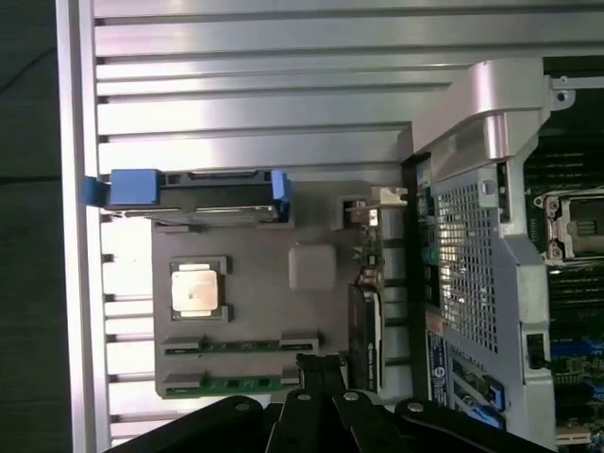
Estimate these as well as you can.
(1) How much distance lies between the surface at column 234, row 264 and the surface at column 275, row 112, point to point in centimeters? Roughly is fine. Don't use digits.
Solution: Sixteen centimetres.
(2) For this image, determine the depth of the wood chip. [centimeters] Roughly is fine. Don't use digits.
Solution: No wood chip visible.
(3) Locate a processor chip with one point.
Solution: column 196, row 290
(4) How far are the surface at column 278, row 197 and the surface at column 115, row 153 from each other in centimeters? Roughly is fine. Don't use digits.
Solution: Twenty-four centimetres.
